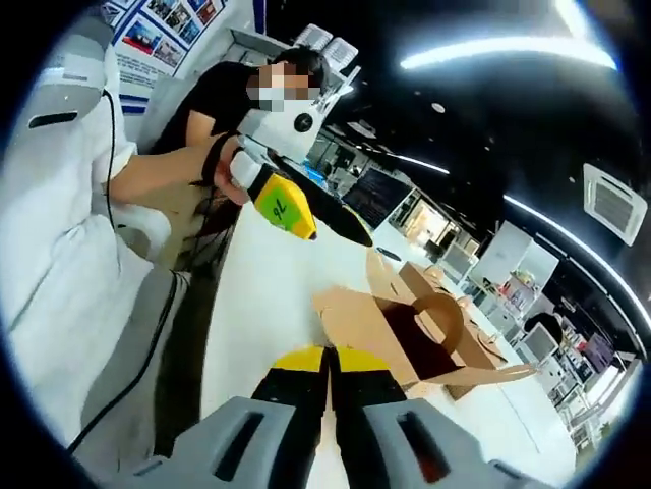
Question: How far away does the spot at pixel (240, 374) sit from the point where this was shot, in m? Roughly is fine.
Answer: I'd estimate 0.14 meters.

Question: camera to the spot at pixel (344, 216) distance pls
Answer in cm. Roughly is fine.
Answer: Around 20 centimeters.

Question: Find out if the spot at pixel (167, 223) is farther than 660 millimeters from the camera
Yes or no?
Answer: no

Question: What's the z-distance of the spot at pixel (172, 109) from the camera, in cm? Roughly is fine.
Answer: Roughly 58 centimeters.

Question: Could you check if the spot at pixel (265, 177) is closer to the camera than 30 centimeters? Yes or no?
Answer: yes

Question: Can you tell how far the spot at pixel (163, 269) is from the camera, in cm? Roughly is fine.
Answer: Depth: 30 centimeters.

